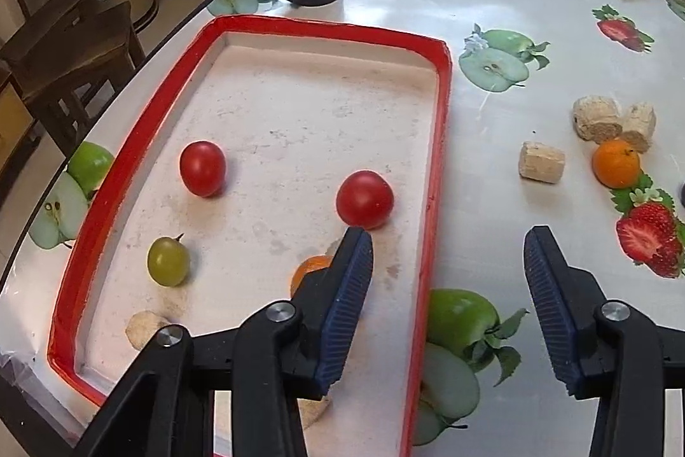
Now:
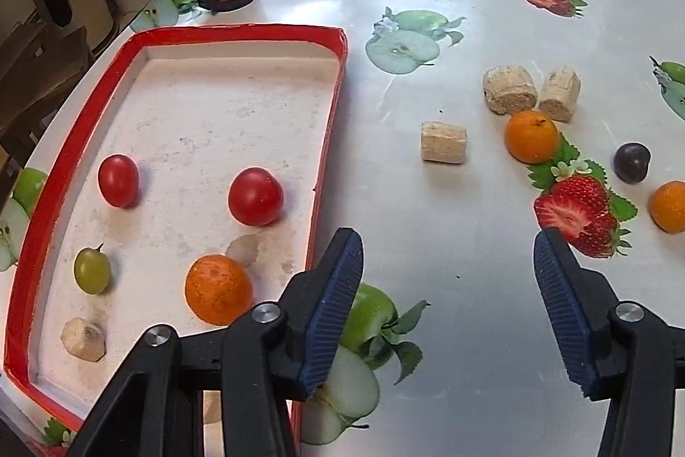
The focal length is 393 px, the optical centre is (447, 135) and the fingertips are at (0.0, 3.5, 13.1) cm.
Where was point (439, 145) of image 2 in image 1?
[540, 164]
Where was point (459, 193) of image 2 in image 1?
[554, 211]
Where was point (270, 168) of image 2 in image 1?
[378, 173]
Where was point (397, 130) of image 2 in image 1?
[495, 146]
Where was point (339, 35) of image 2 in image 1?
[442, 48]
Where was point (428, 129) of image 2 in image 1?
[532, 149]
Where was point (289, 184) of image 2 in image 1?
[395, 190]
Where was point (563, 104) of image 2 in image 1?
[643, 136]
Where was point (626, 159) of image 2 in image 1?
out of view
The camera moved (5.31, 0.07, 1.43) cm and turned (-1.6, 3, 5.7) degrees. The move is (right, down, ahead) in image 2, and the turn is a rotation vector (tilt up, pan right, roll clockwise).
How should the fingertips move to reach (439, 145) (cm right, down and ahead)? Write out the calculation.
Same point in image 1: (540, 164)
Lens distortion: small
Without the rotation = (540, 164) rotated by (1.6, -3, -5.7) degrees = (520, 144)
Disparity in x = 520 - 439 = 81 px
Pixels from centre = 520 - 447 = 73 px
Depth = (focal length · move right - pixels from centre · move ahead) / disparity = (393 · 5.31 - 73 · 1.43) / 81 = (2086.83 - 104.39) / 81 = 1982.44 / 81 = 24.5 cm
Right of the camera = (x - centre x) · depth / focal length = (439 - 447) · 24.5 / 393 = -0.5 cm
Down from the camera = (y - centre y) · depth / focal length = (145 - 135) · 24.5 / 393 = 0.6 cm
From the fingertips = (right, down, depth) - fingertips = (-0.5, 0.6, 24.5) - (0.0, 3.5, 13.1) = (-0.5, -2.9, 11.4) cm
If I closed now, would that point be between the fingertips? no
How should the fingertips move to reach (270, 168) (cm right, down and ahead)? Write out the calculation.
Same point in image 1: (378, 173)
Lens distortion: too large to triangulate
Depth ≈ 22.9 cm
Right of the camera ≈ -11.1 cm
Down from the camera ≈ 2.1 cm
From the fingertips = (right, down, depth) - fingertips = (-11.1, 2.1, 22.9) - (0.0, 3.5, 13.1) = (-11.1, -1.4, 9.8) cm
If I closed now, would that point be between the fingertips? no
